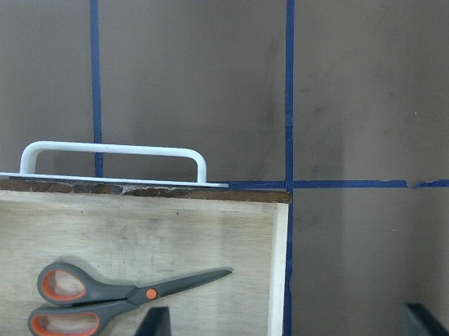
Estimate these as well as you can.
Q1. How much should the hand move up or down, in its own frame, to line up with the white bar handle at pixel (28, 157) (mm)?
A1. 56 mm up

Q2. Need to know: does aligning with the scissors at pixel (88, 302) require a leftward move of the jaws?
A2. Yes

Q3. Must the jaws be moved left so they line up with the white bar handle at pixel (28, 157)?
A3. Yes

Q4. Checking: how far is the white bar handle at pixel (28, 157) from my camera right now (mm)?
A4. About 342 mm

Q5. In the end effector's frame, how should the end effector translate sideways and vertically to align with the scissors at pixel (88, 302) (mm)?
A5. 177 mm left; 88 mm down

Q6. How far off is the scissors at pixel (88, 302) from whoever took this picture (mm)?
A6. About 372 mm

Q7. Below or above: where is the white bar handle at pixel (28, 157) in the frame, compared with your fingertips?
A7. Above

